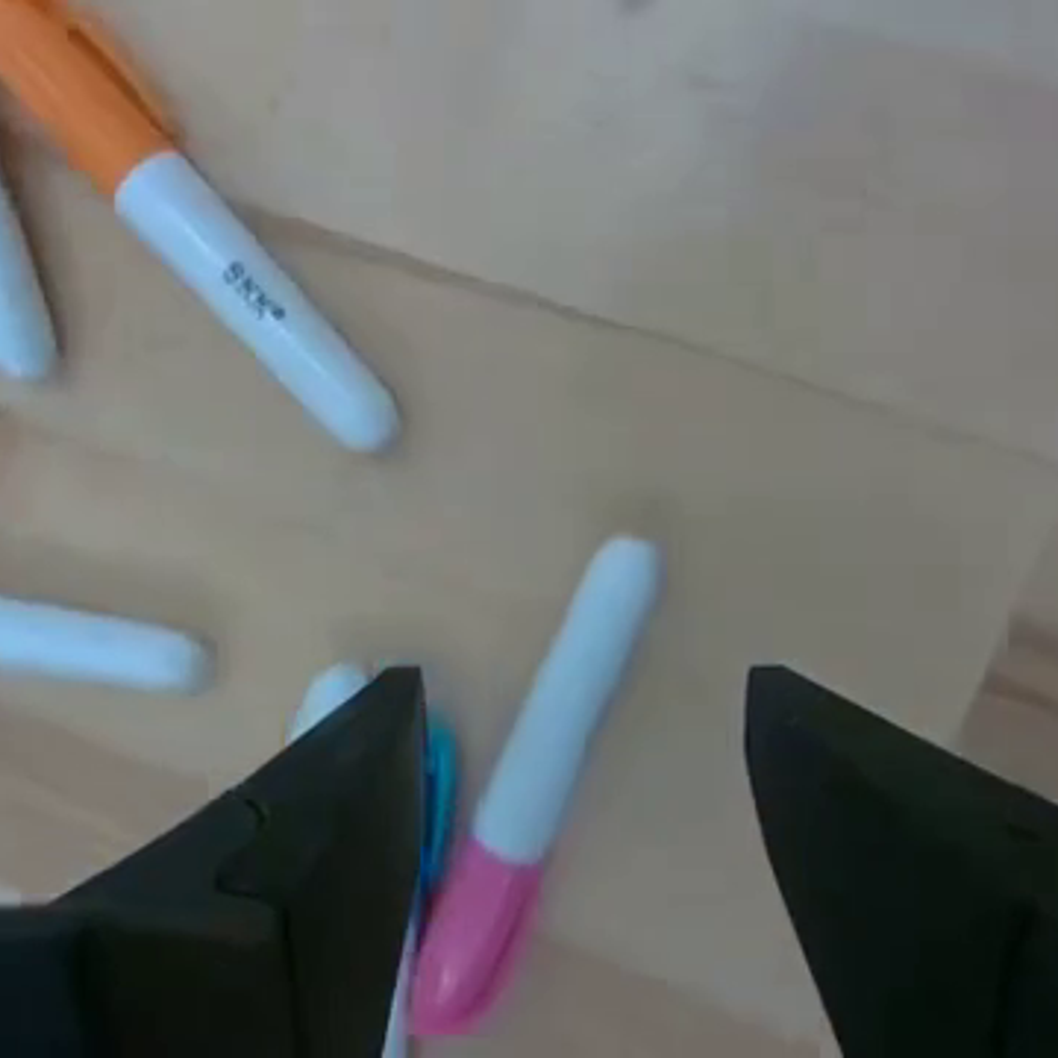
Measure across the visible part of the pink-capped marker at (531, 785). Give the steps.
Actual size ≈ 1.2 cm
Opposite edges: (495, 771), (569, 801)
Size in the image = sqrt((569 - 495)^2 + (801 - 771)^2) = 80 px
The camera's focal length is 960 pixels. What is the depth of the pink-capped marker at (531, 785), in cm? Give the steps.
Distance from the camera = focal length * actual size / size in the image = 960 * 1.2 / 80 = 14.4 cm
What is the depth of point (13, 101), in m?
0.15
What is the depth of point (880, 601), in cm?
13.4
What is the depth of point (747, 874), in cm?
14.7
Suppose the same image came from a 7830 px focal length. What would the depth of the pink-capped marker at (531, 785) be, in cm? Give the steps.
Distance from the camera = focal length * actual size / size in the image = 7830 * 1.2 / 80 = 117.5 cm
